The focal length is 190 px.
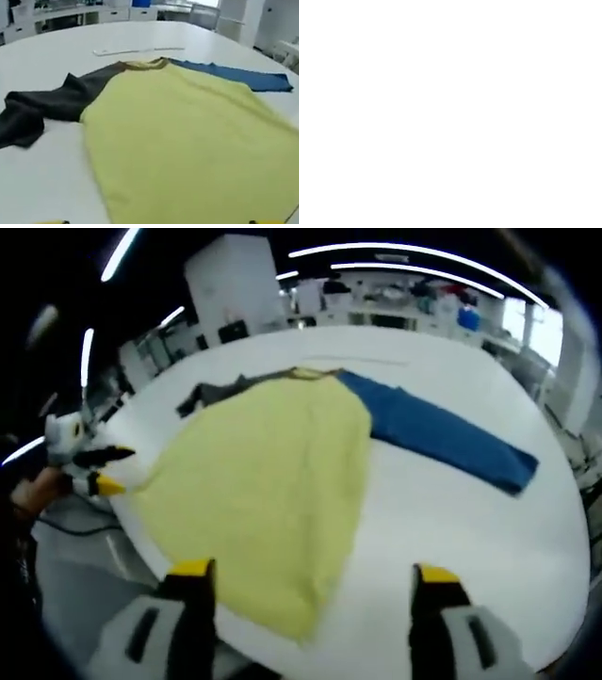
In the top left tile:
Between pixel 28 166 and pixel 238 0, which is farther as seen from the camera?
pixel 238 0

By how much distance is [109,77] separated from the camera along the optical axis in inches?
15.17

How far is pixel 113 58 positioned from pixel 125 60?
0.122ft

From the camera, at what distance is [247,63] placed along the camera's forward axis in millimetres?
601

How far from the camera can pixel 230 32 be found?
3.641m

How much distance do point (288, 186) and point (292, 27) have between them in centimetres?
524.1

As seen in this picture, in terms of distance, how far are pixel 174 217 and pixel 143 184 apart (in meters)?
0.049

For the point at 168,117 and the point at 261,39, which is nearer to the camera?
the point at 168,117

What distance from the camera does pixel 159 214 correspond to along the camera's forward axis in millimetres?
163

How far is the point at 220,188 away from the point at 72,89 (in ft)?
0.955

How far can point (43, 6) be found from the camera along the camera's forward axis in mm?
3920

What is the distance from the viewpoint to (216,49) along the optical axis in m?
0.687

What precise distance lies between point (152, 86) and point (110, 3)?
2616 millimetres

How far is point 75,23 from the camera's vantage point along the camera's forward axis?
2.917m

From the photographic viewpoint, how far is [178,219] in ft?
0.521

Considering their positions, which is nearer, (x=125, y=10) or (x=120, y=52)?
(x=120, y=52)

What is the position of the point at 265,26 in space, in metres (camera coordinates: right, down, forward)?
(3.054, -2.478, 4.172)

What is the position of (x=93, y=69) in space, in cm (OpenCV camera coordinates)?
(-13.2, -10.5, 44.0)

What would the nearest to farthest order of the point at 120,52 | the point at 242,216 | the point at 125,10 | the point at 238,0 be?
the point at 242,216, the point at 120,52, the point at 125,10, the point at 238,0

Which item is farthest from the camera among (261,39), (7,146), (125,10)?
(261,39)

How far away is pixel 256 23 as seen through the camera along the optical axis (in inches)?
152.07

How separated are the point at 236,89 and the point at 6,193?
0.445 metres

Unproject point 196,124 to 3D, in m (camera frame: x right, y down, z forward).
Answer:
(0.070, 0.018, 0.279)
